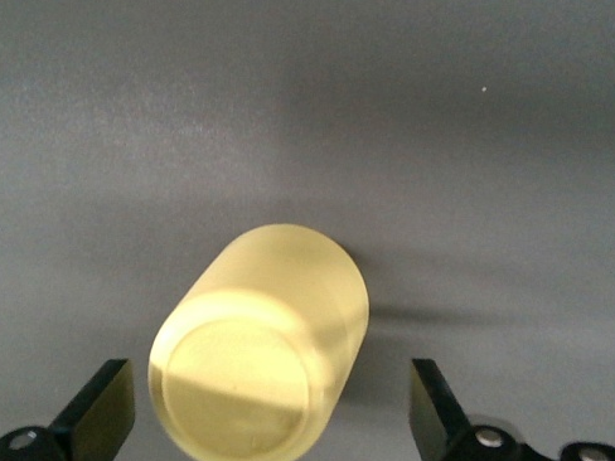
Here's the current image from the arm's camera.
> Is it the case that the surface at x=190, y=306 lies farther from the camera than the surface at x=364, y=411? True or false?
false
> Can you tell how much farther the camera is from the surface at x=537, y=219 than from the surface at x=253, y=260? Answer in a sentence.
Subtracting the depth of the surface at x=253, y=260 from that of the surface at x=537, y=219 gives 0.042 m.
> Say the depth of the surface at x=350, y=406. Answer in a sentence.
The camera is separated from the surface at x=350, y=406 by 0.231 m.
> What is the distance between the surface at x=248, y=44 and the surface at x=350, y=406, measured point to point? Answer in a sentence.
The surface at x=350, y=406 lies at a distance from the surface at x=248, y=44 of about 0.172 m.
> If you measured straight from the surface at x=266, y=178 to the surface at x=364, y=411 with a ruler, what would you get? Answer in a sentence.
The segment joining the surface at x=266, y=178 and the surface at x=364, y=411 has a length of 0.117 m.
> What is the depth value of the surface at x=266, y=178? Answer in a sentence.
The estimated depth of the surface at x=266, y=178 from the camera is 0.221 m.
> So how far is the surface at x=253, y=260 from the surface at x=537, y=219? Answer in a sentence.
The 3D distance between the surface at x=253, y=260 and the surface at x=537, y=219 comes to 0.125 m.
